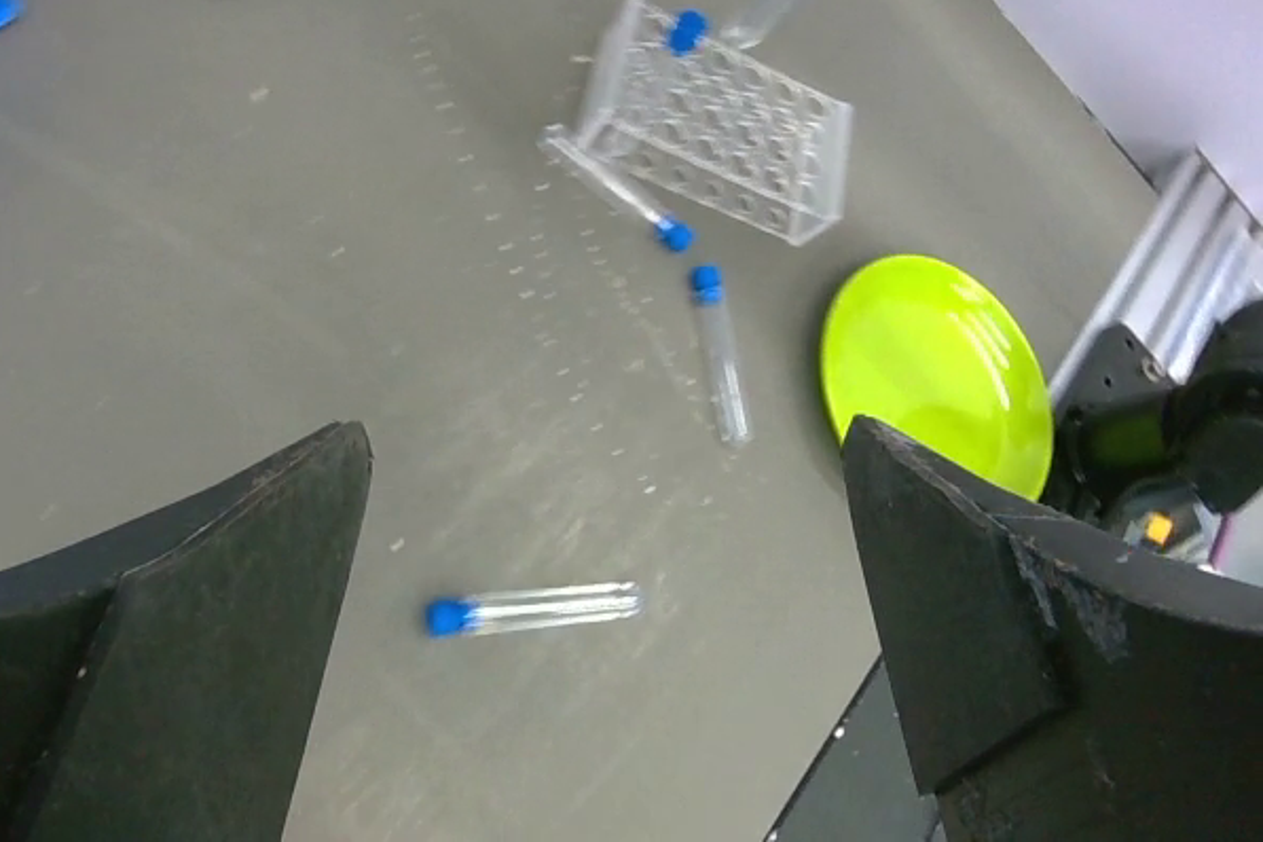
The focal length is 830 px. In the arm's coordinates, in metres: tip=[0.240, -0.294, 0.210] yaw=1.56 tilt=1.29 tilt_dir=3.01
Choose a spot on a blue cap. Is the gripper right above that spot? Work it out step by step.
Blue cap: at (447, 614)
Where the gripper would land: (407, 566)
Offset right in the image ≈ 0.014 m
Offset up in the image ≈ -0.017 m
Image right, in the arm's axes = (cos(yaw), sin(yaw)) = (cos(1.56), sin(1.56)) = (0.011, 1.000)
Image up, in the arm's axes = (-sin(yaw), cos(yaw)) = (-1.000, 0.011)
Move = offset right × image right + offset up × image up = 0.014 × (0.011, 1.000) + (-0.017) × (-1.000, 0.011) = (0.017, 0.014) m
Goal = tip + move = (0.240, -0.294) + (0.017, 0.014) = (0.257, -0.280) m
Distance to move = √(0.017² + 0.014²) = 0.022 m
Lined up (within 0.02 m)? 0.022 ≥ 0.02, so no
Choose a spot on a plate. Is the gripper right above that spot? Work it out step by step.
Plate: at (927, 356)
Where the gripper would land: (407, 566)
Offset right in the image ≈ 0.269 m
Offset up in the image ≈ 0.124 m
Image right, in the arm's axes = (cos(yaw), sin(yaw)) = (cos(1.56), sin(1.56)) = (0.011, 1.000)
Image up, in the arm's axes = (-sin(yaw), cos(yaw)) = (-1.000, 0.011)
Move = offset right × image right + offset up × image up = 0.269 × (0.011, 1.000) + 0.124 × (-1.000, 0.011) = (-0.121, 0.270) m
Goal = tip + move = (0.240, -0.294) + (-0.121, 0.270) = (0.119, -0.024) m
Distance to move = √((-0.121)² + 0.270²) = 0.296 m
Lined up (within 0.02 m)? 0.296 ≥ 0.02, so no
